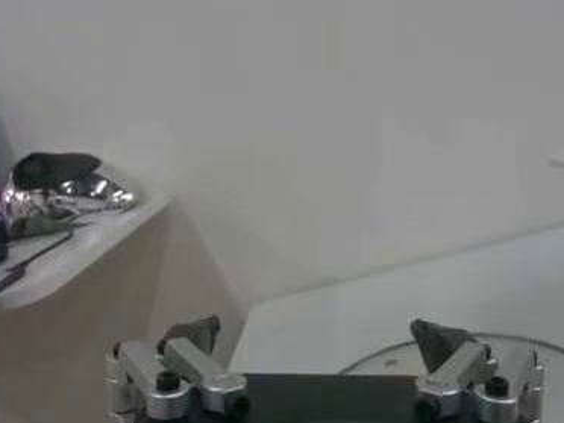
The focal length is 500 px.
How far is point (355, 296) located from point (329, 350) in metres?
0.126

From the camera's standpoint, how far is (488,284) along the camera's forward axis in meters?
0.614

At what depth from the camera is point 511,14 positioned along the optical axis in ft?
2.059

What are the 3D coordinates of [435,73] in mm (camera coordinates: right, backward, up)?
(207, -659, 185)

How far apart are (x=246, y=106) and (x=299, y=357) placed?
0.345 m

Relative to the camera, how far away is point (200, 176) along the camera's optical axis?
2.427ft

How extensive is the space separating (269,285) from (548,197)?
0.425 m

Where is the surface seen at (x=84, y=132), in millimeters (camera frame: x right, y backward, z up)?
(-291, -743, 116)

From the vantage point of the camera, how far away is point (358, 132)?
69.3 centimetres

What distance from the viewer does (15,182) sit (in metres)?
0.683

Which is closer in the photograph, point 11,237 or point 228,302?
point 11,237

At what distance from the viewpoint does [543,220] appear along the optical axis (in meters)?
0.693

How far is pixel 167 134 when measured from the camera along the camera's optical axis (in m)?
0.728

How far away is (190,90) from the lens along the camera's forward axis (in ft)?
2.318

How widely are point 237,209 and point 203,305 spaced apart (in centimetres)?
16.9

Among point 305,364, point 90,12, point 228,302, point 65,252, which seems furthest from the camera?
point 228,302

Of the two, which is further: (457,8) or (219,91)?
(219,91)

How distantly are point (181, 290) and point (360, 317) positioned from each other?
0.303 meters

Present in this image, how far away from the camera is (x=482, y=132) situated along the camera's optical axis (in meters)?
0.672

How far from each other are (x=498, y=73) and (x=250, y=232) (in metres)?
0.411

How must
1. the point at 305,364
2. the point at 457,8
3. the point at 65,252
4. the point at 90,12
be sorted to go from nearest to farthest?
the point at 65,252, the point at 305,364, the point at 457,8, the point at 90,12

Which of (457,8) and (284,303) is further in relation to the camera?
(284,303)

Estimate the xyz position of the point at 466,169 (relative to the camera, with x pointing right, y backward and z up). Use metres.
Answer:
(0.259, -0.689, 0.059)
